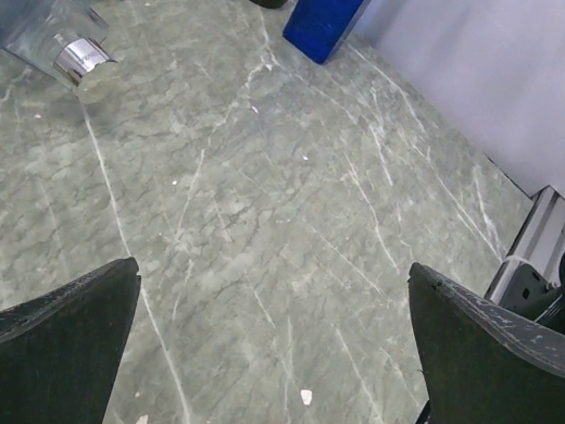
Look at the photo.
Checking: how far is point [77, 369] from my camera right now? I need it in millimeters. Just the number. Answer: 109
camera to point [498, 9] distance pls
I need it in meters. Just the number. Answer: 0.571
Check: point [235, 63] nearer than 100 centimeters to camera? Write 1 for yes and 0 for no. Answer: 1
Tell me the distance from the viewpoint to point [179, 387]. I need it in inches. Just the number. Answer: 11.0
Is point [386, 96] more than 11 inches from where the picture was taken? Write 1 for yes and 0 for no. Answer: 1
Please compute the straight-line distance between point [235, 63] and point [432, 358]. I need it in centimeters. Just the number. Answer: 41.2
